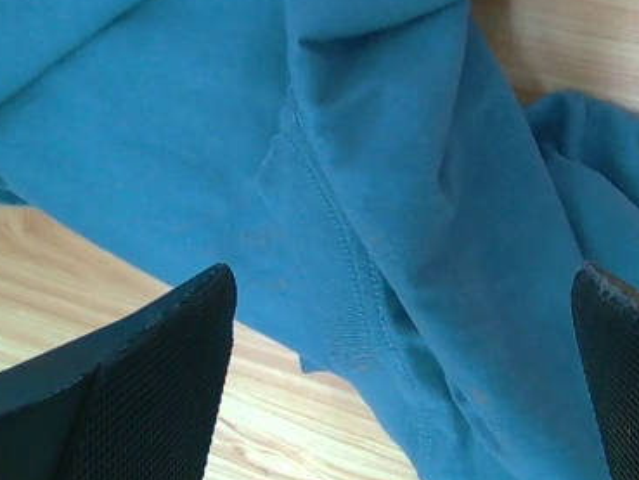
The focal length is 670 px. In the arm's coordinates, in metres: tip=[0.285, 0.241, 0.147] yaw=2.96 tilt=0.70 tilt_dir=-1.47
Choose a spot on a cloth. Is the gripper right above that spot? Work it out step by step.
Cloth: at (234, 66)
Where the gripper would land: (442, 233)
Gap right in the image ~ -0.084 m
Gap up in the image ~ 0.047 m
Image right, in the arm's axes = (cos(yaw), sin(yaw)) = (cos(2.96), sin(2.96)) = (-0.984, 0.181)
Image up, in the arm's axes = (-sin(yaw), cos(yaw)) = (-0.181, -0.984)
Move = gap right * image right + gap up * image up = -0.084 * (-0.984, 0.181) + 0.047 * (-0.181, -0.984) = (0.074, -0.061) m
New position = tip + move = (0.285, 0.241) + (0.074, -0.061) = (0.359, 0.180) m
Length of the move = sqrt(0.074**2 + (-0.061)**2) = 0.096 m
Lined up (within 0.02 m)? 0.096 >= 0.02, so no
